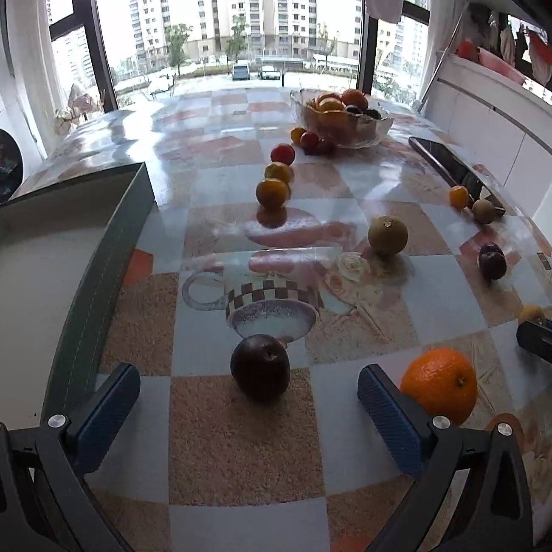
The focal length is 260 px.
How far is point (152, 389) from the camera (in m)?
0.113
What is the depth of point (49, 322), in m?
0.134
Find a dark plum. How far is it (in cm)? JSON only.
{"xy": [260, 367], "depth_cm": 9.6}
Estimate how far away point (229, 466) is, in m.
0.092
